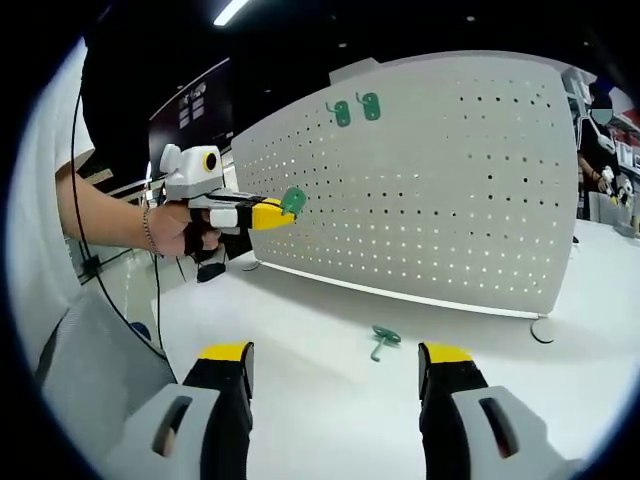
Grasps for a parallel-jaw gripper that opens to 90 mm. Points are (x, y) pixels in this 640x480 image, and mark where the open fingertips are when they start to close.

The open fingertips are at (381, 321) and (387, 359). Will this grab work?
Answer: Yes

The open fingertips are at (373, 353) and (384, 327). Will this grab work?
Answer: Yes

